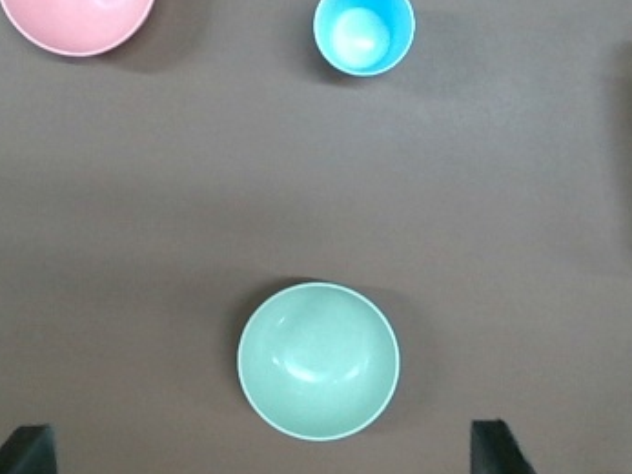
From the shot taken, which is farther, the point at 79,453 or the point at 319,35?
the point at 79,453

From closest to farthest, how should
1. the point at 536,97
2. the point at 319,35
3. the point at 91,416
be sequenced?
the point at 319,35 → the point at 536,97 → the point at 91,416

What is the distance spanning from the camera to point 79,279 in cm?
64.6

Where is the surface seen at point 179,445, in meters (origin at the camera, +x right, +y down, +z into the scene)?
(-0.126, 0.191, 0.668)

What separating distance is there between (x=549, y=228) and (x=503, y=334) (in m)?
0.103

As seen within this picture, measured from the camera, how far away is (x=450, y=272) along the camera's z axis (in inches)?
25.06

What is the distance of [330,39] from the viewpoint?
588mm

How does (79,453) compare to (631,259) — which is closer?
(631,259)

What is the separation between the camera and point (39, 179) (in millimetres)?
632

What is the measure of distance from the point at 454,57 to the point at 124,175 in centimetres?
31.1

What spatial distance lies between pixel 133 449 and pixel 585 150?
0.491 meters

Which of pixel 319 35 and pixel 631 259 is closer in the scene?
pixel 319 35

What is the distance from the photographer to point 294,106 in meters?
0.617

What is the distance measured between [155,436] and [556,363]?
14.64 inches

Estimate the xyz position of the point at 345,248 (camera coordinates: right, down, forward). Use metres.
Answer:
(0.026, 0.009, 0.636)

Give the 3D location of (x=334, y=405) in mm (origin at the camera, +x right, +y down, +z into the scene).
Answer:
(16, 147, 636)

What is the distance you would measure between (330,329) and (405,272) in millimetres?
84

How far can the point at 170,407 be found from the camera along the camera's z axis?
0.663 m

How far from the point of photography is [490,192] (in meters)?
0.624

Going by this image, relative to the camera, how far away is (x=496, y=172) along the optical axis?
0.621 metres

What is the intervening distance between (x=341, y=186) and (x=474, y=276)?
0.143 metres

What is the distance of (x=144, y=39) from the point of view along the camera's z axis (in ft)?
2.003

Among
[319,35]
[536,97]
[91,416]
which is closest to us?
[319,35]
